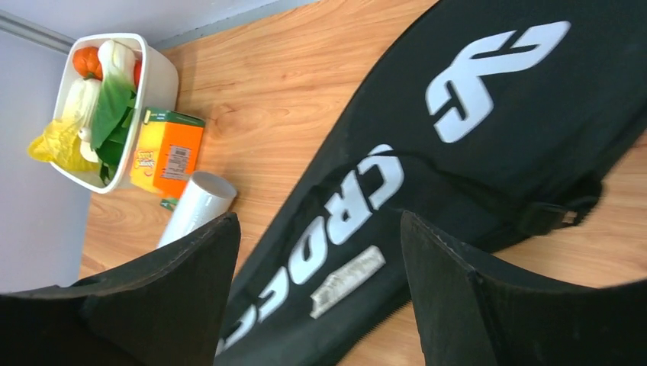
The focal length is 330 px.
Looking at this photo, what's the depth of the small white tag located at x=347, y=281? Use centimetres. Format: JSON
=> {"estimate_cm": 21.7}
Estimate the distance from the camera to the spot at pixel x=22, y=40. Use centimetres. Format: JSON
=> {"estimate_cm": 67.4}
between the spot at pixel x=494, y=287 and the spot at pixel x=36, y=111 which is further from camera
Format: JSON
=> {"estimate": "spot at pixel x=36, y=111"}
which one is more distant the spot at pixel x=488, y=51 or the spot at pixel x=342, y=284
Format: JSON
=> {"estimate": "spot at pixel x=488, y=51"}
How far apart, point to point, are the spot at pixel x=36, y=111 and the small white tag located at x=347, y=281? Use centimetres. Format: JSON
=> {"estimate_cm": 82.2}
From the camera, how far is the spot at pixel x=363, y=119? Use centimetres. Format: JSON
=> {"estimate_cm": 31.3}
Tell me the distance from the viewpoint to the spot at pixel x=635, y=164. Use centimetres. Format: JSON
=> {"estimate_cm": 23.9}
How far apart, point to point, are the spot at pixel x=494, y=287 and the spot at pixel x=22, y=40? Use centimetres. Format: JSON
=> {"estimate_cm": 94.5}
